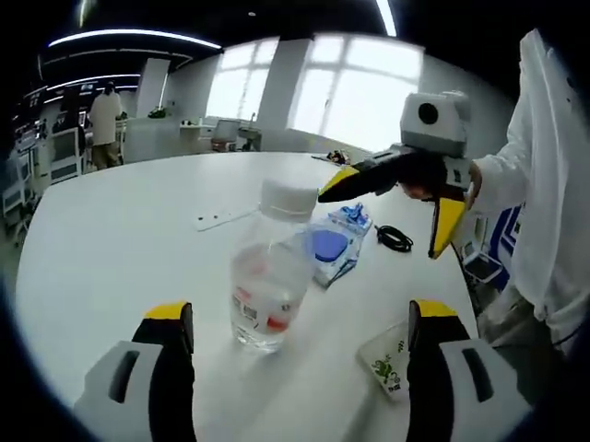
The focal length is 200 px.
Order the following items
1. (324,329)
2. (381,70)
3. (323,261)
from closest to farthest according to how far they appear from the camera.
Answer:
1. (324,329)
2. (323,261)
3. (381,70)

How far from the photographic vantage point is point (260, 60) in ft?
8.680

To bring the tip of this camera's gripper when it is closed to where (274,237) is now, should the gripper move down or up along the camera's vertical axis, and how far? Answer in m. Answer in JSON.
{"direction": "up", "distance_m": 0.040}

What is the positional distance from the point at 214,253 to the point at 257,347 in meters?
0.177

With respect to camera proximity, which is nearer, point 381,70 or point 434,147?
point 434,147

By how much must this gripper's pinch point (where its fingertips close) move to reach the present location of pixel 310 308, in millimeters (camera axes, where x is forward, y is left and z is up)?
(116, -16, -69)

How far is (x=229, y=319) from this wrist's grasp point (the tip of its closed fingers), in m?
0.126

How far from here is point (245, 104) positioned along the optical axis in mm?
3064

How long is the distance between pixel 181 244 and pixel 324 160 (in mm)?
1434

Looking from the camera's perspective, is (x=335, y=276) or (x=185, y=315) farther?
(x=335, y=276)

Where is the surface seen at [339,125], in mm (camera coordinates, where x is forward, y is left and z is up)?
(2402, -536, 1276)

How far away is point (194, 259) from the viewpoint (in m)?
0.262

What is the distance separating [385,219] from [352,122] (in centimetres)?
214.9

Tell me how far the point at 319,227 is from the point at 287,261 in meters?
0.319

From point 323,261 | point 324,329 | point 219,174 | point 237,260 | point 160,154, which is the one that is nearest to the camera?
point 237,260

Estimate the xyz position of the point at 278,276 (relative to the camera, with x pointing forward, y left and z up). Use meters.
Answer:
(0.111, 0.013, -0.034)

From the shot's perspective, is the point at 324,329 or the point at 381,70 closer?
the point at 324,329

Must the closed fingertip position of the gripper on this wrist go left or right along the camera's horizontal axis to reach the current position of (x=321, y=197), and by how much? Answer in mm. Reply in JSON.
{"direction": "right", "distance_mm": 22}

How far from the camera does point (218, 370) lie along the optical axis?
134 millimetres

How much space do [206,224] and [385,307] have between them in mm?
357

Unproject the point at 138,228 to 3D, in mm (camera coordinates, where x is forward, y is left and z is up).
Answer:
(272, 305, -18)

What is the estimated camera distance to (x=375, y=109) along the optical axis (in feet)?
6.852

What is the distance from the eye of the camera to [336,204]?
63.2cm

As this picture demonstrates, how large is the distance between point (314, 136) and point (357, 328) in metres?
2.726

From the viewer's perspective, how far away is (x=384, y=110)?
2037 mm

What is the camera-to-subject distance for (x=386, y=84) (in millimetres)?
1893

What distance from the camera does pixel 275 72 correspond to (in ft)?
8.413
